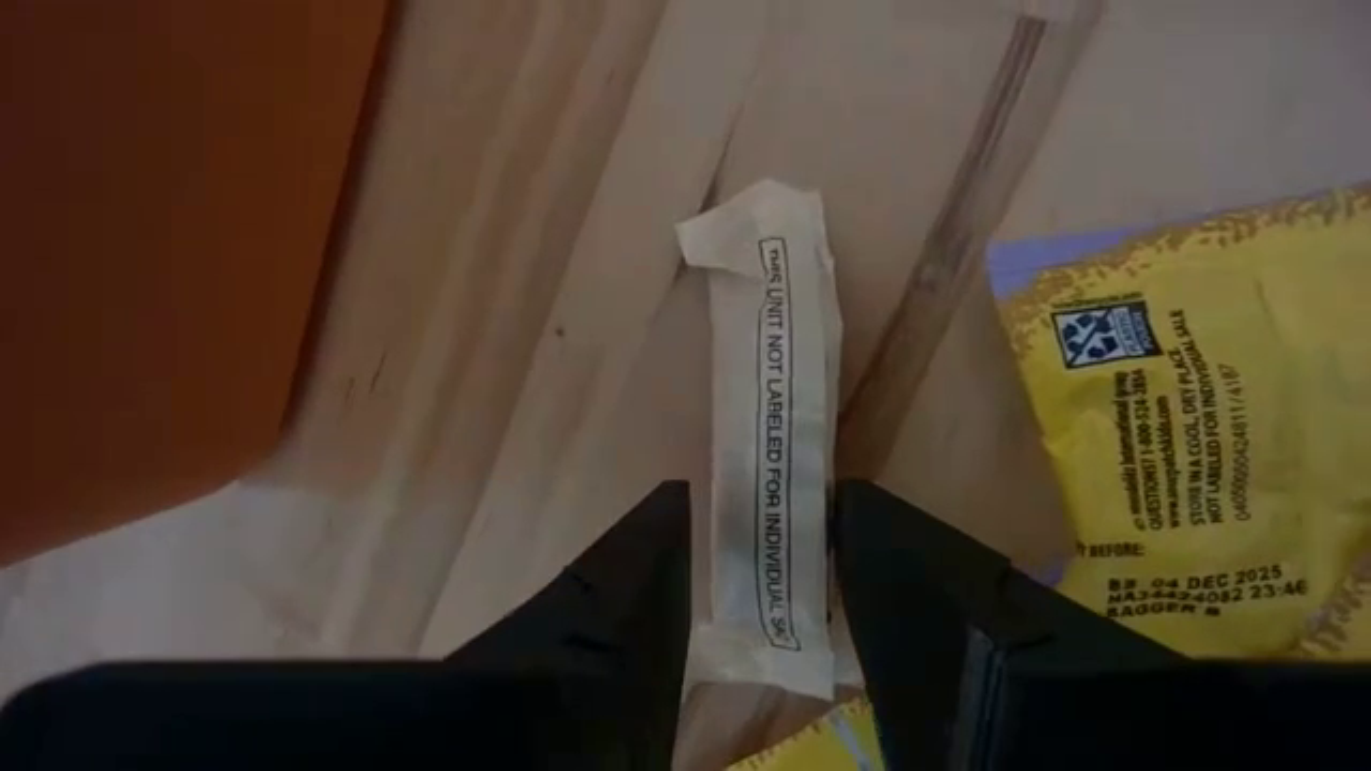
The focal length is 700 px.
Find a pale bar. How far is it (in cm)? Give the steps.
Position in the image: (759, 437)
Opposite edges: (757, 183), (769, 684)
Size in the image = sqrt((769 - 757)^2 + (684 - 183)^2) = 501 px
Physical size ≈ 8.5 cm
Depth = focal length * physical size / size in the image = 700 * 8.5 / 501 = 11.9 cm
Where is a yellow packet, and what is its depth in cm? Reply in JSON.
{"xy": [1177, 397], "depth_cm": 9.4}
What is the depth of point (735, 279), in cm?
11.8
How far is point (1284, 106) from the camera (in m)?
0.100
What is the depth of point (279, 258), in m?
0.132
